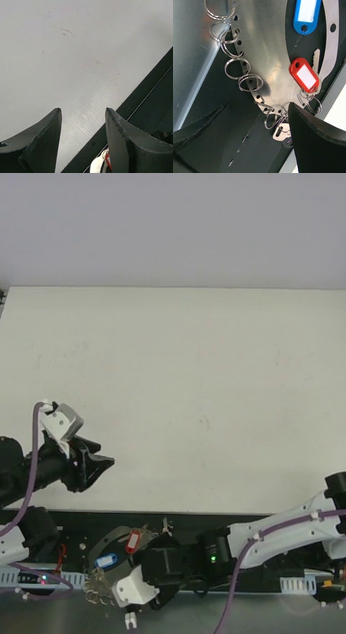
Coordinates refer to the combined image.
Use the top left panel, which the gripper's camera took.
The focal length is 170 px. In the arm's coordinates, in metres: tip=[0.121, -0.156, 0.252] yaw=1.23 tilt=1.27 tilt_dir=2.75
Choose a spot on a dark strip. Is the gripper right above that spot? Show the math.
Dark strip: at (150, 88)
Going straight down, the gripper lands at: (66, 141)
Offset right in the picture: about 0.211 m
Offset up in the picture: about 0.136 m
Picture right, in the arm's axes = (cos(yaw), sin(yaw)) = (cos(1.23), sin(1.23)) = (0.334, 0.942)
Picture up, in the arm's axes = (-sin(yaw), cos(yaw)) = (-0.942, 0.334)
Move = offset right * picture right + offset up * picture up = 0.211 * (0.334, 0.942) + 0.136 * (-0.942, 0.334) = (-0.058, 0.244) m
New position = tip + move = (0.121, -0.156) + (-0.058, 0.244) = (0.063, 0.088) m
Length of the move = sqrt((-0.058)^2 + 0.244^2) = 0.251 m
Lined up (within 0.02 m)? 0.251 >= 0.02, so no
